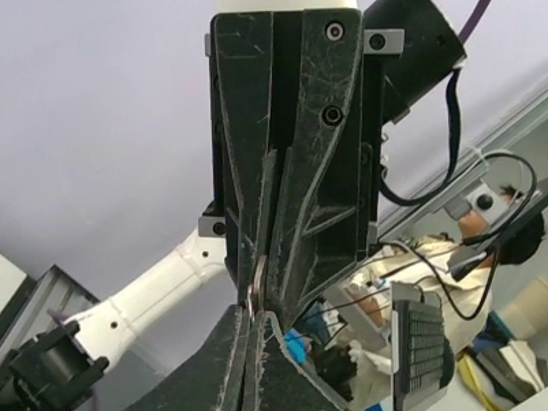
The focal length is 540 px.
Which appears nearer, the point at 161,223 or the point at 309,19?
the point at 309,19

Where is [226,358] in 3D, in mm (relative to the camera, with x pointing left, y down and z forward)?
(9, 30, 102)

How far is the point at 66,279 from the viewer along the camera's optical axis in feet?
2.711

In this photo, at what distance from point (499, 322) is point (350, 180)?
3005 mm

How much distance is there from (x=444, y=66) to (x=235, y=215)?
0.145m

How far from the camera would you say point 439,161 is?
2.591ft

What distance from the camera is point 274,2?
22.1 cm

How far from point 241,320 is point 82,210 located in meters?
0.713

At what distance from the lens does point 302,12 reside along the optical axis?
202 millimetres

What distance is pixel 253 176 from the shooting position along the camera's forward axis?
0.183 m

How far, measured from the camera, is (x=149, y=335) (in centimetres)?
87.1

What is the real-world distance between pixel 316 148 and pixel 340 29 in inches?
1.86

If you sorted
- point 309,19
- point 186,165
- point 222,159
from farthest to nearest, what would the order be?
point 186,165 → point 222,159 → point 309,19

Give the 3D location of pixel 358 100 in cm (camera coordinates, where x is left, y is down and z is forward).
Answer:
(-3.2, -4.0, 21.0)

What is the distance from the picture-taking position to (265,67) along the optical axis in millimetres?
200

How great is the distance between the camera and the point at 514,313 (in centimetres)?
289.3

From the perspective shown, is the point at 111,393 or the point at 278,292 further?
the point at 111,393

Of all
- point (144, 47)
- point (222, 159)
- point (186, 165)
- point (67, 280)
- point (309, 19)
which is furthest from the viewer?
point (67, 280)

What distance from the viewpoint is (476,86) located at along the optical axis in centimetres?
76.0

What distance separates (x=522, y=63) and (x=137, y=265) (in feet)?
2.049

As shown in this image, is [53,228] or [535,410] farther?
[535,410]

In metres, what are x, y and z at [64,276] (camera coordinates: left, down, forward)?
(0.326, 0.111, 0.826)
